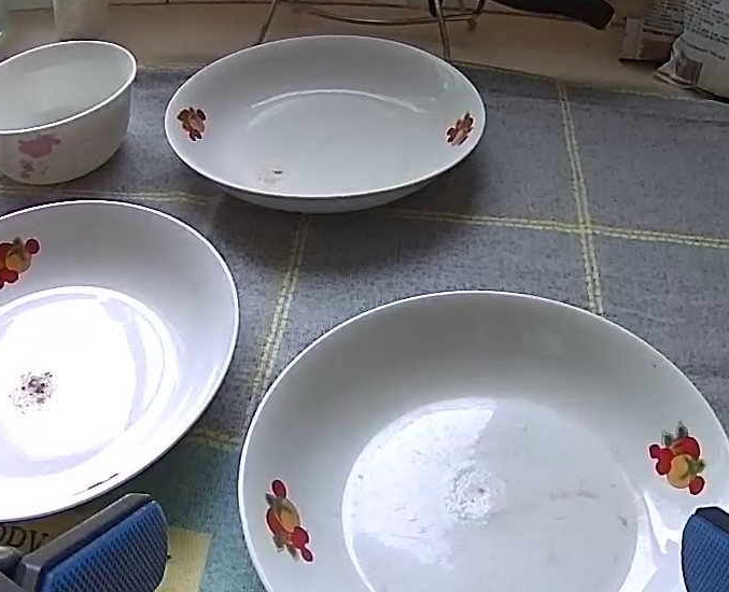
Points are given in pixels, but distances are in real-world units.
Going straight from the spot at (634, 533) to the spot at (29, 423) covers 244 millimetres.
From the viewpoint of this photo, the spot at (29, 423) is 311 millimetres away.
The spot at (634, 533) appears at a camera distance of 274 millimetres.
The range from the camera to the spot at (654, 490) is 283 millimetres.
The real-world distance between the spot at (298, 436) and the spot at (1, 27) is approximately 487 millimetres.
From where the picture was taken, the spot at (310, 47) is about 495 millimetres away.
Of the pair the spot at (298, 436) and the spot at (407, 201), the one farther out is the spot at (407, 201).
